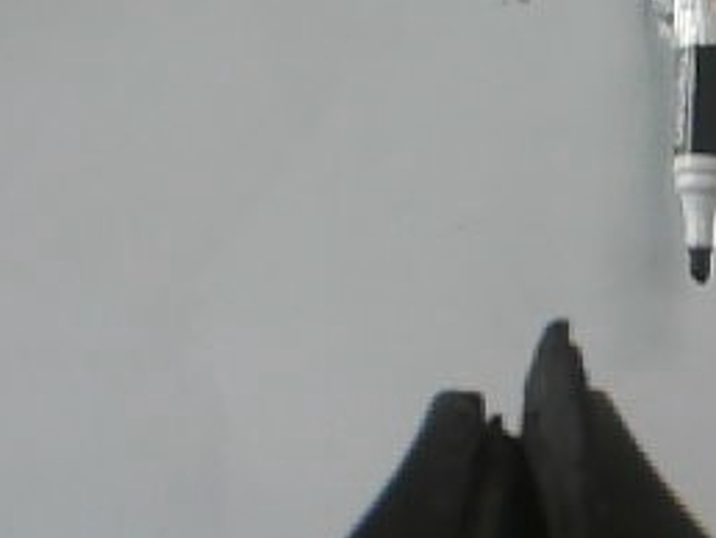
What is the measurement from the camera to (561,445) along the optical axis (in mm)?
108

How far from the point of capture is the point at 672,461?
0.350 m

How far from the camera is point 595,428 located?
10.9cm

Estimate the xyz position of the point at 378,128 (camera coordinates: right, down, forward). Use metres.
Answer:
(0.006, -0.038, 0.369)

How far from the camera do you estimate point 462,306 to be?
1.189 feet

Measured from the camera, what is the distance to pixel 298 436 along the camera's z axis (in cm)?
36.8

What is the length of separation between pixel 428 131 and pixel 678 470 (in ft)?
0.365

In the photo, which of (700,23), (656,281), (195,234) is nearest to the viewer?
(700,23)

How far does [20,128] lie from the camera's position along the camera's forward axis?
1.268ft

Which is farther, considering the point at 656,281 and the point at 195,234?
the point at 195,234

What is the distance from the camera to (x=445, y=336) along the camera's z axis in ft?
1.190

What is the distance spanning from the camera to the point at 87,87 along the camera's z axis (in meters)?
0.384

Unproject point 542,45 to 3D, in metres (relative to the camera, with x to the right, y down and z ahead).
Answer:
(0.050, -0.060, 0.362)

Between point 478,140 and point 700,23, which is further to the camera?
point 478,140

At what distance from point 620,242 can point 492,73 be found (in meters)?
0.057

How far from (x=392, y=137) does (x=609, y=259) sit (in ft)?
0.220

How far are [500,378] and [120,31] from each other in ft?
0.464

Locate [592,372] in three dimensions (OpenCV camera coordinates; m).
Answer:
(0.062, 0.028, 0.356)

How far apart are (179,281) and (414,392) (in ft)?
0.231

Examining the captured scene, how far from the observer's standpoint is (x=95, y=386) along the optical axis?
14.90 inches

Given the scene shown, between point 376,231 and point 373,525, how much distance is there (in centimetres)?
26.8

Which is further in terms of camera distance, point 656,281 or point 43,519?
point 43,519

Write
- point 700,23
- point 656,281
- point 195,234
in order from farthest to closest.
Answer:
point 195,234
point 656,281
point 700,23
